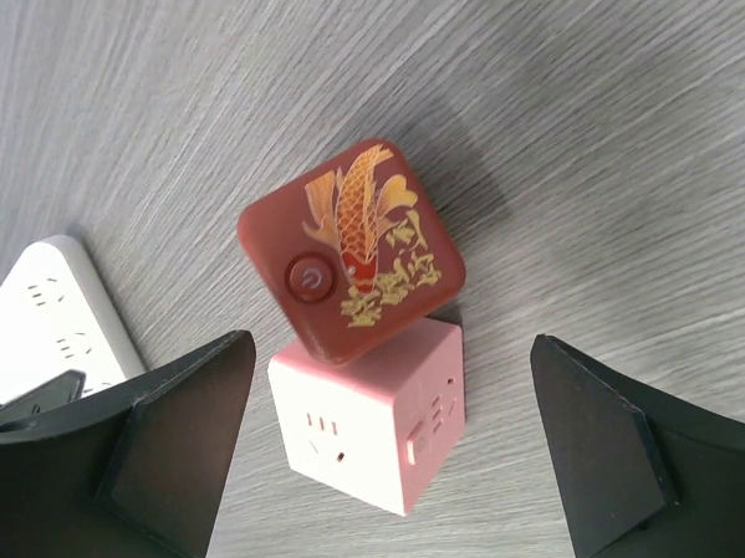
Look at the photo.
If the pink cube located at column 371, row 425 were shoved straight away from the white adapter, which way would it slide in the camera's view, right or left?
Right.

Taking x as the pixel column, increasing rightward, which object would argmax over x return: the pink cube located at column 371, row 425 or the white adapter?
The pink cube.

